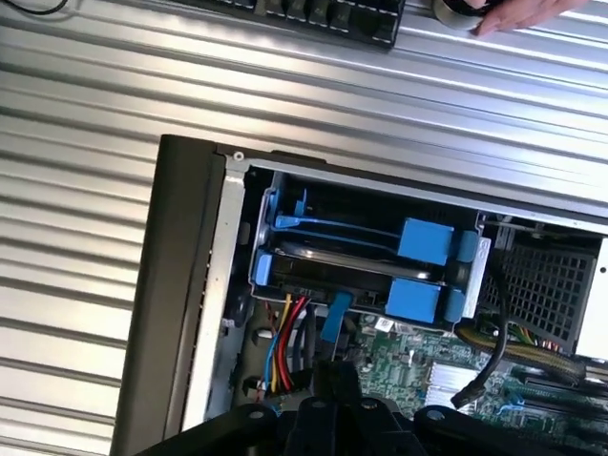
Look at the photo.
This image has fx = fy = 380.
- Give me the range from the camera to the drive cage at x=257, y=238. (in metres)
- 0.202 m from the camera.
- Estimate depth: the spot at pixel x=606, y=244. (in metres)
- 0.188 m from the camera.
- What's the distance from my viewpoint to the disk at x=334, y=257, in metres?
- 0.207 m from the camera.
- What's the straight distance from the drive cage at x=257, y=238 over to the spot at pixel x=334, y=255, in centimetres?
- Looks like 4.3 cm.
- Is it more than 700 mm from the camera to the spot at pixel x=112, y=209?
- Nope.
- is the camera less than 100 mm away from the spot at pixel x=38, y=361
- Nope.
